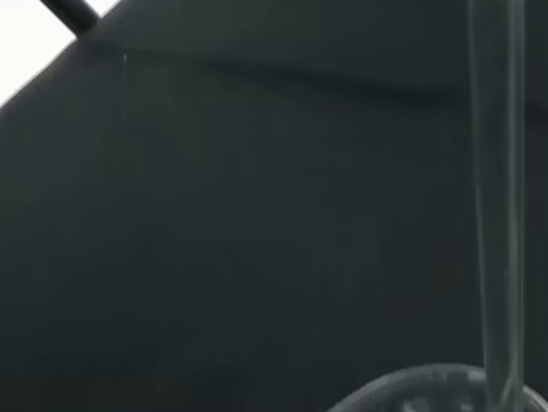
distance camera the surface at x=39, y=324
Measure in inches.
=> About 18.8 in.
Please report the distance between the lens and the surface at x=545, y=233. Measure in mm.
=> The camera is 444 mm from the surface at x=545, y=233.
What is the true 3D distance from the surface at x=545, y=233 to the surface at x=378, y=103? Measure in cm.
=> It's about 12.6 cm.
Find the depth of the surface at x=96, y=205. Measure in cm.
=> Somewhere near 52.9 cm.
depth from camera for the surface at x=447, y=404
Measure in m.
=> It's roughly 0.287 m from the lens.
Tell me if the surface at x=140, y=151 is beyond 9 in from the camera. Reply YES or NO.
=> YES
